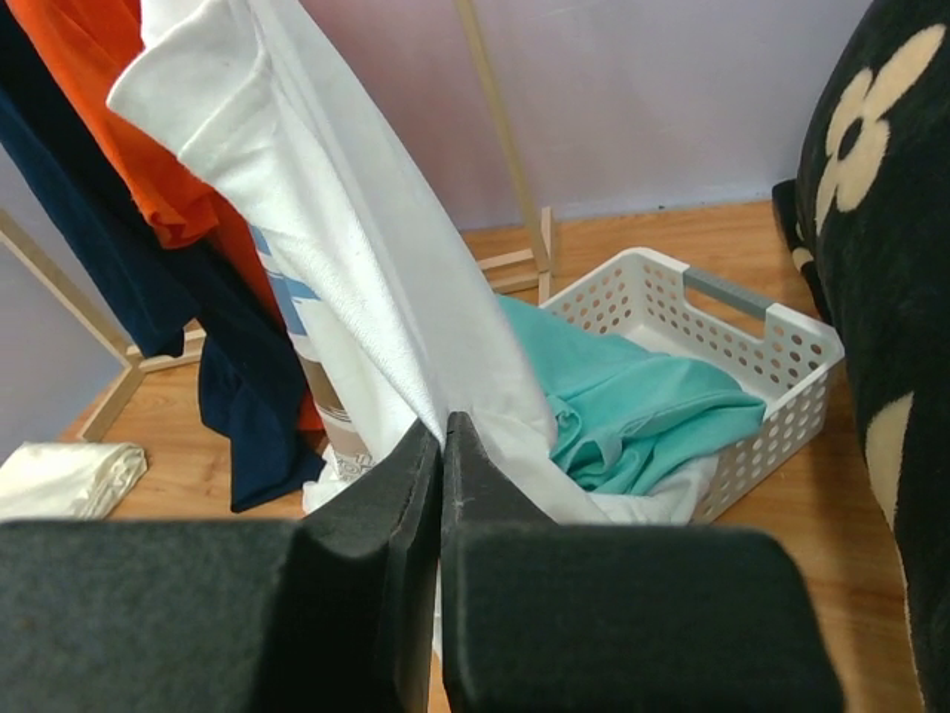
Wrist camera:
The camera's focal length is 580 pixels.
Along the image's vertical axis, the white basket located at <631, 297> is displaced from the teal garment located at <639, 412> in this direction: up.
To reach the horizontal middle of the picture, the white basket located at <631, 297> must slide left.
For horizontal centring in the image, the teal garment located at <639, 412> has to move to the left.
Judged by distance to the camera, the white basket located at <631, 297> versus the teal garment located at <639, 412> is farther.
